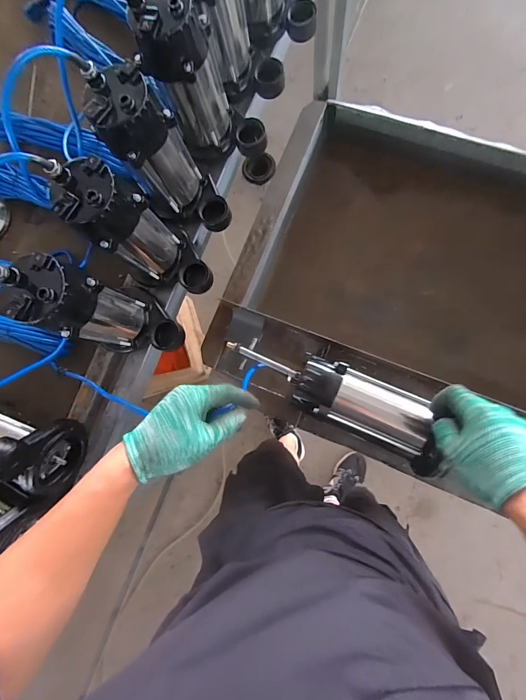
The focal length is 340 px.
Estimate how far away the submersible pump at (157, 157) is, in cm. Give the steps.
Edge pixels: (92, 65), (210, 231)
Actual span ≈ 31.9 cm
Span in the image = √((210 - 92)² + (231 - 65)²) = 204 px
Depth = focal length × actual span / span in the image = 340 × 31.9 / 204 = 53.2 cm
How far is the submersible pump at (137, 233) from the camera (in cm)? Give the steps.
Edge pixels: (48, 159), (212, 286)
Actual span ≈ 31.6 cm
Span in the image = √((212 - 48)² + (286 - 159)²) = 207 px
Depth = focal length × actual span / span in the image = 340 × 31.6 / 207 = 51.9 cm
